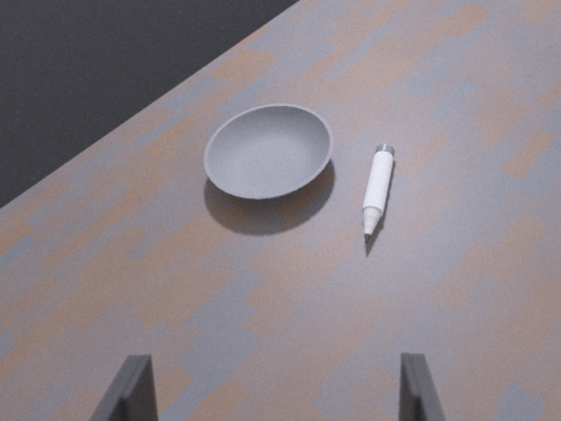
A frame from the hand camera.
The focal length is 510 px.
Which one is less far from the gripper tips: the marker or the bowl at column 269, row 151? the marker
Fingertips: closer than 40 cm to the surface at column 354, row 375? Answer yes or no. yes
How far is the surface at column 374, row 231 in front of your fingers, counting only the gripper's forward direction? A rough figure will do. 24 cm
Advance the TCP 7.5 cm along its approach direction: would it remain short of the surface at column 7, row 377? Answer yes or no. yes
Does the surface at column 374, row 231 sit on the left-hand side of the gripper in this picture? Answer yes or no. no
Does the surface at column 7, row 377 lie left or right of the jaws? left
